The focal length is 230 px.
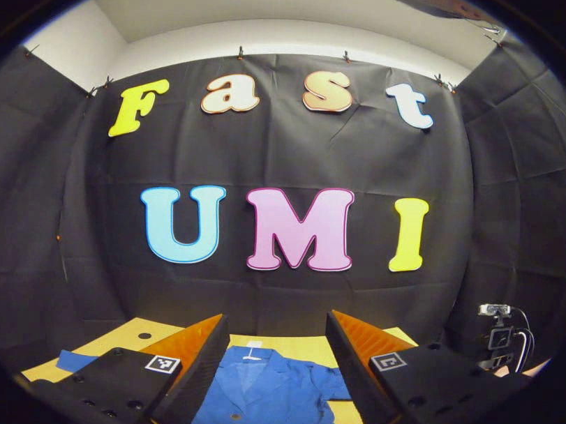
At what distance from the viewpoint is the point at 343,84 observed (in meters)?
0.769

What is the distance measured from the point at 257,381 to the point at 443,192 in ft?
3.142

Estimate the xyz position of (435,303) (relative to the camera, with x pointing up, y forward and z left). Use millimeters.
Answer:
(-428, 705, -652)

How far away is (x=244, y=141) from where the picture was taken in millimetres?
784

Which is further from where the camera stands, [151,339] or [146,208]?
[146,208]

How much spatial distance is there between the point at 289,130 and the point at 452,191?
0.705 metres

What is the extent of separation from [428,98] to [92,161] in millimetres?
1627

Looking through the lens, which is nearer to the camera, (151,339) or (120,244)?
(151,339)

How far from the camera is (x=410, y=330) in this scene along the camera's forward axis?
27.78 inches

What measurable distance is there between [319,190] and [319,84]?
522 millimetres

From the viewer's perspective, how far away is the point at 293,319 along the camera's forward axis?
73.2 centimetres

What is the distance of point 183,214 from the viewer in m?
0.761

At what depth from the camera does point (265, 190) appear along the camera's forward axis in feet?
2.499

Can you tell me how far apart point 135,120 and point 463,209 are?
4.838 ft

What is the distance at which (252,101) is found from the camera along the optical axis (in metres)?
0.786

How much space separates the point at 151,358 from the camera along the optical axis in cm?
6.2

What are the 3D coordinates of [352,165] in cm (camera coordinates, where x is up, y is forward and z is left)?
(18.7, 74.9, -24.4)

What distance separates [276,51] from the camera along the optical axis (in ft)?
2.667

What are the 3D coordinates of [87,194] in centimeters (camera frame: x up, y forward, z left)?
(11.0, 75.8, 92.4)

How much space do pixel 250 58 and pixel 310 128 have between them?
53.4cm
